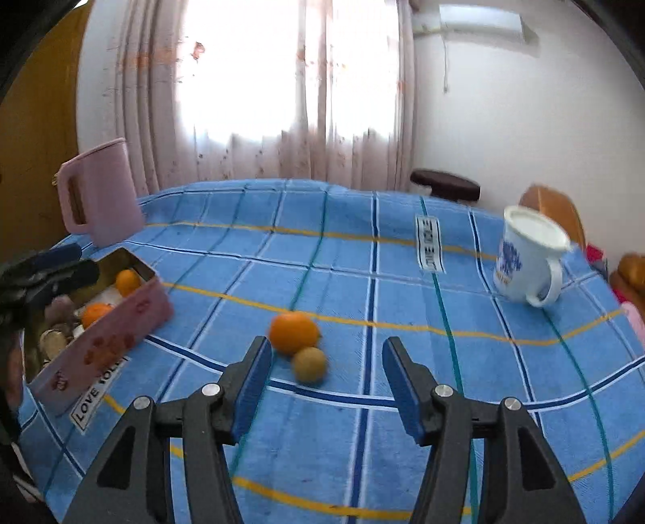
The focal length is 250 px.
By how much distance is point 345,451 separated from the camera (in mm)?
126

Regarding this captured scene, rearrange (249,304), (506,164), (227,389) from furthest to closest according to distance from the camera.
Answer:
(506,164) > (249,304) > (227,389)

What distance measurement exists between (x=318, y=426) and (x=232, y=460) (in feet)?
0.204

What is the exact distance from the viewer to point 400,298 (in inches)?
9.81

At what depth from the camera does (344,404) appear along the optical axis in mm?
155

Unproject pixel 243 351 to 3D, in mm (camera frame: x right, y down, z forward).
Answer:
(-68, 62, 194)

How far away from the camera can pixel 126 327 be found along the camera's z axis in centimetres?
17.4

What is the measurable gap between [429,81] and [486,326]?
254.8 cm

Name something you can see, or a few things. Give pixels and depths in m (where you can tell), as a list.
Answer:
- pink tin (101, 343)
- counter (362, 262): 0.305 m
- small yellow fruit (308, 364): 0.167 m

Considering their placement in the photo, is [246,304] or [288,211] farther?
[288,211]

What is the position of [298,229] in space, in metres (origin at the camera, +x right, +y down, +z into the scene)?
(-0.040, -0.073, 0.365)

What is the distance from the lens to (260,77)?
93.4 centimetres

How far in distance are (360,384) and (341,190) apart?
0.304 metres

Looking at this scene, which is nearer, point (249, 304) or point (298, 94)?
point (249, 304)

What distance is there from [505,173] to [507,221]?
2.152 m

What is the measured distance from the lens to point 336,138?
1.477m

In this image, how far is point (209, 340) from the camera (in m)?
0.199

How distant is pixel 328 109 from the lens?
1.294 metres
